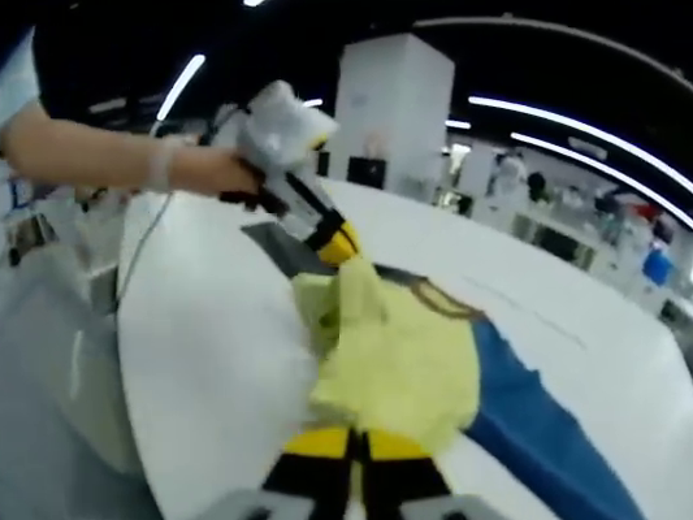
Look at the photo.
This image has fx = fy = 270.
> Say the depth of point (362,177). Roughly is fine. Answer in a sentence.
That's 2.7m.
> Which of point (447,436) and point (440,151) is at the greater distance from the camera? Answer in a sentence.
My answer is point (440,151).
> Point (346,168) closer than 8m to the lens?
Yes
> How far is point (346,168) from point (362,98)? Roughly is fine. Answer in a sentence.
That's roughly 0.9m.
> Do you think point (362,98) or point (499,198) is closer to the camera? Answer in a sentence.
I'd say point (499,198).
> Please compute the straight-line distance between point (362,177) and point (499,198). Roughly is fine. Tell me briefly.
Straight line: 1.4m.
